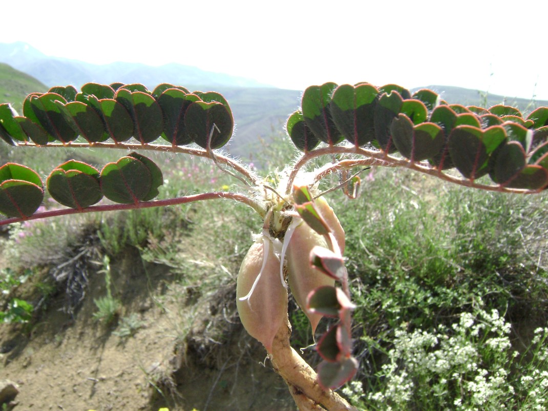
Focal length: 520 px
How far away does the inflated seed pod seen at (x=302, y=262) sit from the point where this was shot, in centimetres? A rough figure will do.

15 cm

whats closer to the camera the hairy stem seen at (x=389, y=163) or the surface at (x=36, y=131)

The hairy stem seen at (x=389, y=163)

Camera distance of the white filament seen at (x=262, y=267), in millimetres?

155 mm

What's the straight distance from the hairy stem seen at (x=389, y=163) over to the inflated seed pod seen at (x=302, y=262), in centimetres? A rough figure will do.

4 cm

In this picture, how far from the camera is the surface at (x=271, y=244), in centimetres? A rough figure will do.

16 cm

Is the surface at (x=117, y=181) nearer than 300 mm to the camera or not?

Yes

